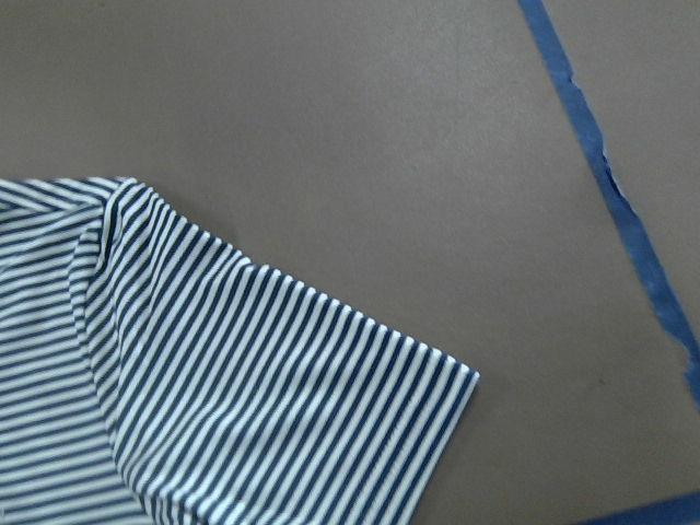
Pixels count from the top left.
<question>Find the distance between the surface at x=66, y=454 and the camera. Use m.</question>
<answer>Approximately 0.241 m</answer>
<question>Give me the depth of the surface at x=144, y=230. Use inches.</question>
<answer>Approximately 9.9 in</answer>
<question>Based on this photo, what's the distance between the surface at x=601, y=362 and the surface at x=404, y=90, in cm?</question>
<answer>Approximately 15.1 cm</answer>
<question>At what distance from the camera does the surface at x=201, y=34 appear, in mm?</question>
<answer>Approximately 278 mm</answer>
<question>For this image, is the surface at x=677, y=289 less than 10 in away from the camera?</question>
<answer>Yes</answer>
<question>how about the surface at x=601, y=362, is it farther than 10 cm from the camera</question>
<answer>Yes</answer>
